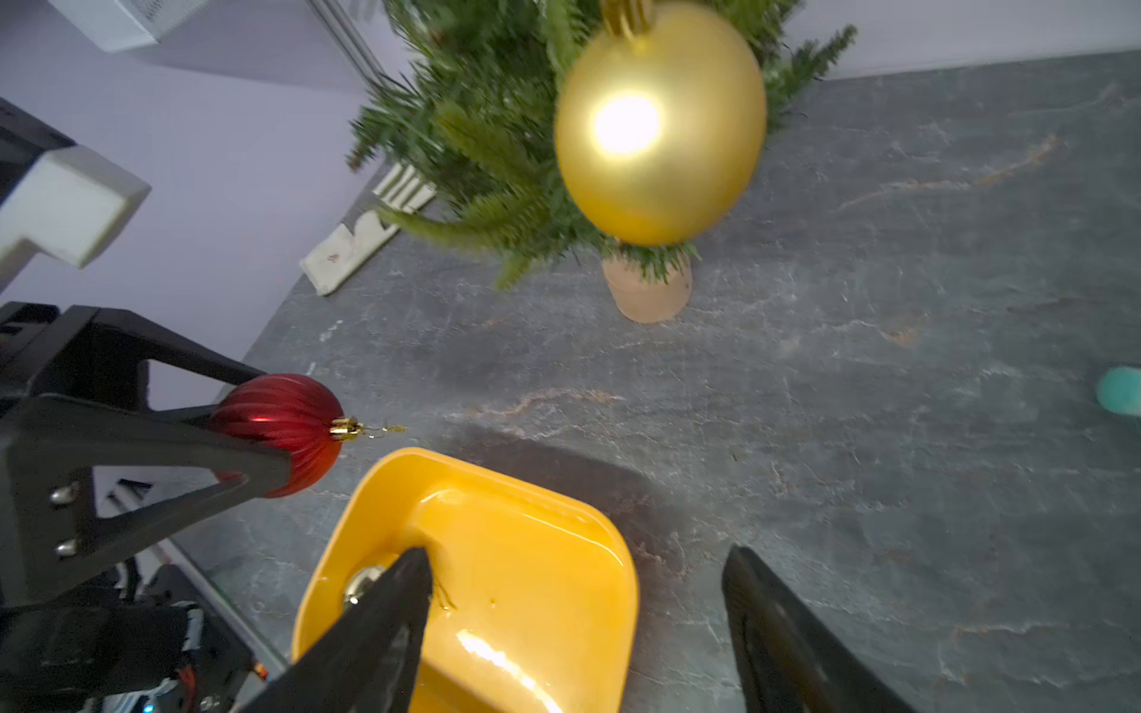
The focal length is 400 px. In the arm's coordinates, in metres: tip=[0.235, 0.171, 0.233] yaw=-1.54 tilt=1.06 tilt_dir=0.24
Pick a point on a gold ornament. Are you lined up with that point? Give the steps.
Gold ornament: pixel (660, 123)
Going straight down, the gripper lands at: (687, 603)
Gap right in the picture: about 0.037 m, after correcting for the viewing angle (in raw pixels, the point is left of the landing spot)
Gap up in the picture: about 0.085 m
Picture right, in the arm's axes = (cos(yaw), sin(yaw)) = (cos(-1.54), sin(-1.54)) = (0.031, -1.000)
Picture up, in the arm's axes = (-sin(yaw), cos(yaw)) = (1.000, 0.031)
Move = gap right * picture right + gap up * picture up = 0.037 * (0.031, -1.000) + 0.085 * (1.000, 0.031) = (0.086, -0.034) m
New position = tip + move = (0.235, 0.171) + (0.086, -0.034) = (0.321, 0.137) m
Length of the move = sqrt(0.086^2 + (-0.034)^2) = 0.092 m
Lined up (within 0.02 m)? 0.092 >= 0.02, so no
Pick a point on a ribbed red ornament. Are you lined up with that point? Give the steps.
Ribbed red ornament: pixel (278, 432)
Going straight down, the gripper lands at: (687, 603)
Gap right in the picture: about -0.143 m
Gap up in the picture: about 0.054 m
Picture right, in the arm's axes = (cos(yaw), sin(yaw)) = (cos(-1.54), sin(-1.54)) = (0.031, -1.000)
Picture up, in the arm's axes = (-sin(yaw), cos(yaw)) = (1.000, 0.031)
Move = gap right * picture right + gap up * picture up = -0.143 * (0.031, -1.000) + 0.054 * (1.000, 0.031) = (0.050, 0.145) m
New position = tip + move = (0.235, 0.171) + (0.050, 0.145) = (0.285, 0.316) m
Length of the move = sqrt(0.050^2 + 0.145^2) = 0.153 m
Lined up (within 0.02 m)? 0.153 >= 0.02, so no
